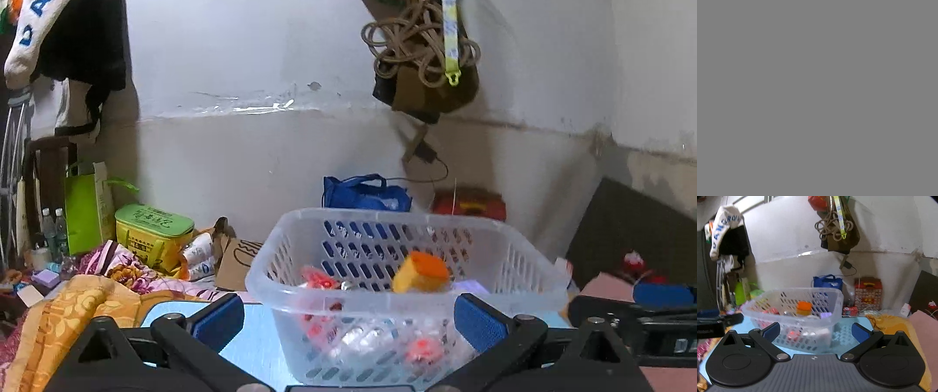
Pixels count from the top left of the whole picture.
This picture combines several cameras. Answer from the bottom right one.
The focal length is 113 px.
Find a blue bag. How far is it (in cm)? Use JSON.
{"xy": [828, 282], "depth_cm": 94.4}
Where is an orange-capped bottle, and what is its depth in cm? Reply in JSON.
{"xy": [804, 309], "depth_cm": 38.2}
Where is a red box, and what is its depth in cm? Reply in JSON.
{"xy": [868, 294], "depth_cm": 93.9}
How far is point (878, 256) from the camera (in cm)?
83.5
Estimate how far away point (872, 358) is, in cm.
5.0
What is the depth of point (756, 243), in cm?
99.5
